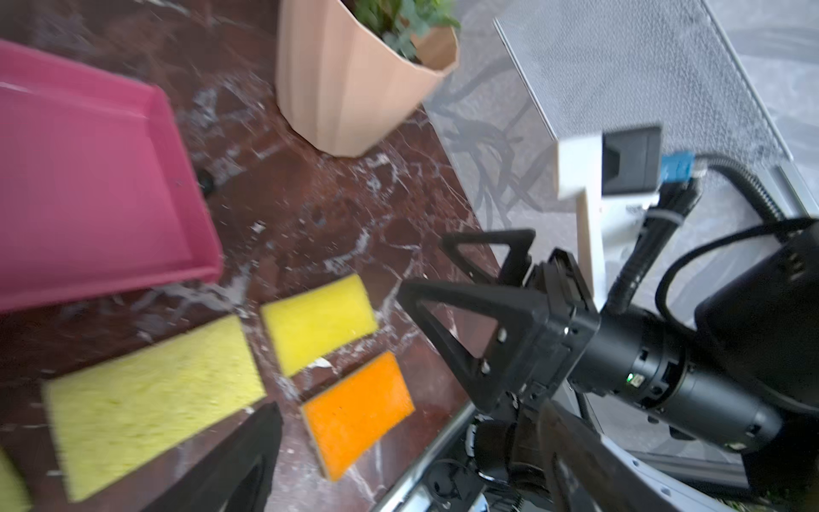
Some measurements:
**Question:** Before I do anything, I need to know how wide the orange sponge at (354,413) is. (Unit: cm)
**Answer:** approx. 7.2 cm

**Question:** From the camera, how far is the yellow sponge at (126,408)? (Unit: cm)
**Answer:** approx. 21.3 cm

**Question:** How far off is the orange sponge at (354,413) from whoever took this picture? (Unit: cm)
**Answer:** approx. 30.4 cm

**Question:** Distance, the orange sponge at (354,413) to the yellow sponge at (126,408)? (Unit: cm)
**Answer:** approx. 18.5 cm

